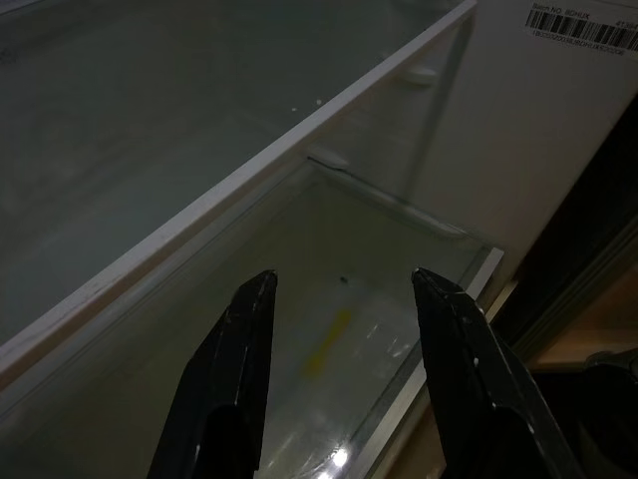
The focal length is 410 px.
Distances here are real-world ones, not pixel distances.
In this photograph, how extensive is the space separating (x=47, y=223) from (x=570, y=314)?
61.0cm

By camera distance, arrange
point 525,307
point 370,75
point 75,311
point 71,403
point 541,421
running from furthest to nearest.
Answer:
point 525,307 > point 71,403 > point 370,75 > point 75,311 > point 541,421

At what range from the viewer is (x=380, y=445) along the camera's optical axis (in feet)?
1.025

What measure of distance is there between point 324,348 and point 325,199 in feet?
0.660

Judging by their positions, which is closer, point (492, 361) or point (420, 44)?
point (492, 361)

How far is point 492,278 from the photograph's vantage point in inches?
17.74

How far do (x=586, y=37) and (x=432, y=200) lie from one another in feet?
0.706

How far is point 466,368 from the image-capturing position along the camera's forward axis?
0.073 meters

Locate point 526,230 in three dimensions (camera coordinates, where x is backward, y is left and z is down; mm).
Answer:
(-399, -201, -8)

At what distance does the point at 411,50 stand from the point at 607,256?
0.301m

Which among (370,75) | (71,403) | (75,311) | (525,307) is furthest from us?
(525,307)

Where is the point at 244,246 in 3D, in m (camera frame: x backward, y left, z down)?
(-0.498, 0.095, 0.011)

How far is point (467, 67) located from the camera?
31.6 cm

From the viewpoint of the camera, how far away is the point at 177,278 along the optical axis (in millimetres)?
445

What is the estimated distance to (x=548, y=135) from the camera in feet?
1.040

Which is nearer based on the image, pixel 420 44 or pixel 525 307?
pixel 420 44

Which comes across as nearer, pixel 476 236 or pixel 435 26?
pixel 435 26

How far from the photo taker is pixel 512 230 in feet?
1.338

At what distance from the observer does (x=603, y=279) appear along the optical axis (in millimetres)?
420

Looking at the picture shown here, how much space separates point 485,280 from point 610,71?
224 mm

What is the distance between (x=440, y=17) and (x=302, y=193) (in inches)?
11.39

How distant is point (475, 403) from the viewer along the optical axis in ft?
0.227

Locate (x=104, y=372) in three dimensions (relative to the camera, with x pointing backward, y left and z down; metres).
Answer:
(-0.397, 0.214, 0.132)
